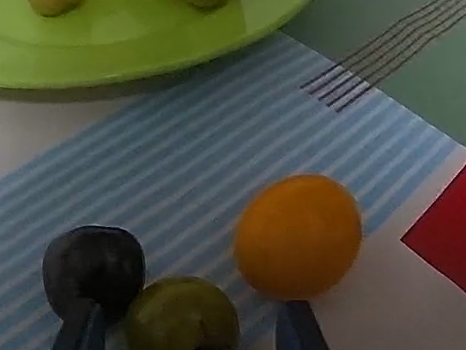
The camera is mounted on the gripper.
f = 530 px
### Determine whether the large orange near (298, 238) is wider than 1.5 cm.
yes

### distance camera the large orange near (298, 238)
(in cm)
approximately 12.7 cm

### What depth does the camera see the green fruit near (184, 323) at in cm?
approximately 11.4 cm

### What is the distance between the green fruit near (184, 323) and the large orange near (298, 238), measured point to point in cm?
approximately 3.5 cm

